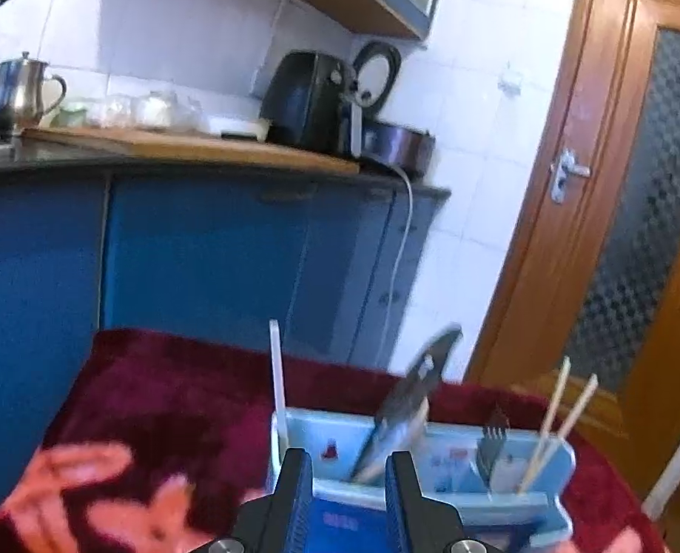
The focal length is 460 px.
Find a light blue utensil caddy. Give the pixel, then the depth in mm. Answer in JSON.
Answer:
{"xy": [540, 467], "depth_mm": 266}

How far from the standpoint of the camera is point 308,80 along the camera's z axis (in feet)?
3.659

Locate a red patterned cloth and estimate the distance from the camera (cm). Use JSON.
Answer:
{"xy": [155, 423], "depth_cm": 35.1}

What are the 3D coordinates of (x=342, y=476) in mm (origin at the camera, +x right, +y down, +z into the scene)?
(1, 116, 250)

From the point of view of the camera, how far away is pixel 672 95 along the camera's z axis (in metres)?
1.113

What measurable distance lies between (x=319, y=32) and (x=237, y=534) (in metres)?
1.652

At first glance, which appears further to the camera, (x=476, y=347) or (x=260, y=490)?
(x=476, y=347)

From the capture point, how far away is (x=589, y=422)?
1374mm

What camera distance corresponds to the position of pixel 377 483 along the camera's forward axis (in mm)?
228

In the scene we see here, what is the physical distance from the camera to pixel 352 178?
38.36 inches

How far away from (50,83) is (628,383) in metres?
1.821

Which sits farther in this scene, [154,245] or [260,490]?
[154,245]

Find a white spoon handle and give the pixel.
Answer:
(277, 374)

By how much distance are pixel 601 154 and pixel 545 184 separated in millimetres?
222

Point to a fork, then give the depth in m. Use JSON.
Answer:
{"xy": [492, 441], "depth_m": 0.262}

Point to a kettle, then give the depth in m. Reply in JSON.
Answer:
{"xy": [18, 93], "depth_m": 0.655}

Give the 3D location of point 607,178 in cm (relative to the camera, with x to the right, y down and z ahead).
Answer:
(84.5, -34.2, 126.4)

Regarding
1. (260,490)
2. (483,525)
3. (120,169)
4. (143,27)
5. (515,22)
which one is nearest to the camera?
(483,525)

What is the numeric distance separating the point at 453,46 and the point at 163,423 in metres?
1.576

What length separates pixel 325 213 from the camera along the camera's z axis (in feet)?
3.226

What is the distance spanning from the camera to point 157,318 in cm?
65.9

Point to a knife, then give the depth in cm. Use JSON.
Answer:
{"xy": [413, 397], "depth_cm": 23.2}

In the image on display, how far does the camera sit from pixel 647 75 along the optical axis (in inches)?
44.82
